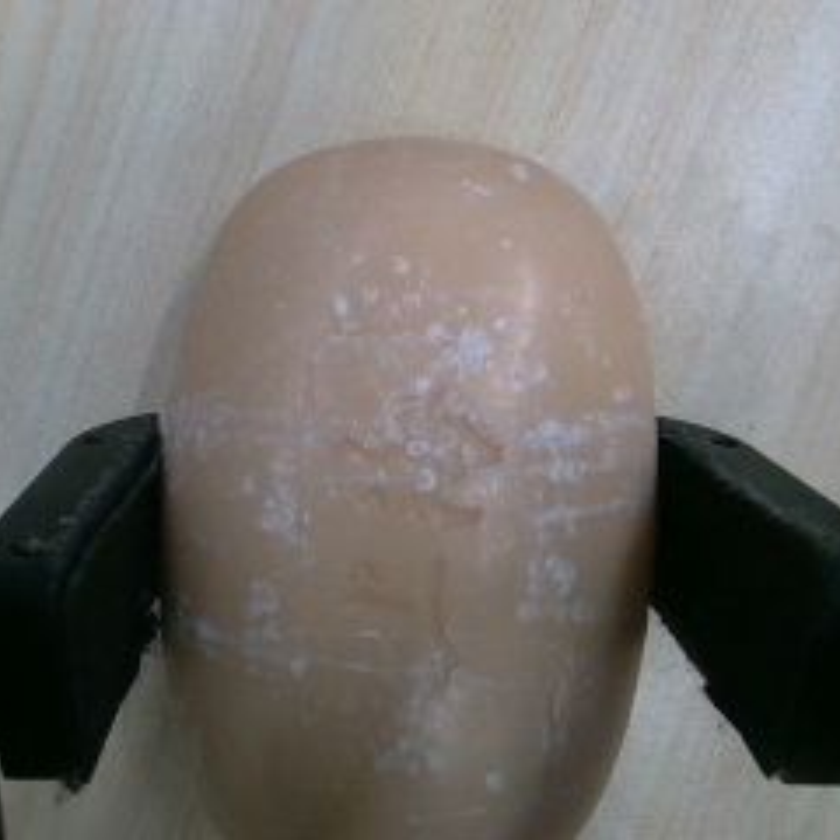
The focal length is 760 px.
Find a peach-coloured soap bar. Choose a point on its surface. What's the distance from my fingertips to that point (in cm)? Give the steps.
Where the fingertips would meet: at (401, 463), depth ≈ 11.2 cm
Peach-coloured soap bar: at (411, 425), depth ≈ 7.0 cm
Ahead = object depth − fingertip depth = 7.0 − 11.2 = -4.2 cm
Right of the fingertips ≈ -0.3 cm
Down from the fingertips ≈ -0.6 cm
Straight-line distance = √(ahead² + right² + down²) = √((-4.2)² + (-0.3)² + (-0.6)²) = 4.3 cm
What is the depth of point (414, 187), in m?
0.077
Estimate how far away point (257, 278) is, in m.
0.077
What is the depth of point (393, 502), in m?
0.070
